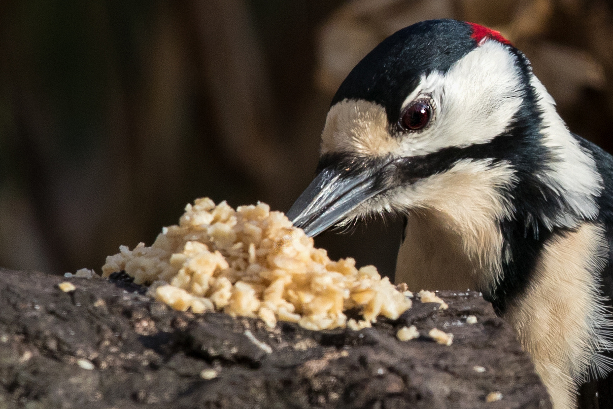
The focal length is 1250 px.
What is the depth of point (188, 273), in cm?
25.0
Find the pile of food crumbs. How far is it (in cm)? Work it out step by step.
Pixel: (255, 271)
Opposite edges: (120, 247), (410, 303)
Size in pixels = sqrt((410 - 120)^2 + (303 - 247)^2) = 295 px
Real size ≈ 6.0 cm
Depth = focal length * real size / size in pixels = 1250 * 6.0 / 295 = 25.4 cm
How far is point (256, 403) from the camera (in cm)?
23.2
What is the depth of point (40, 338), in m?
0.23
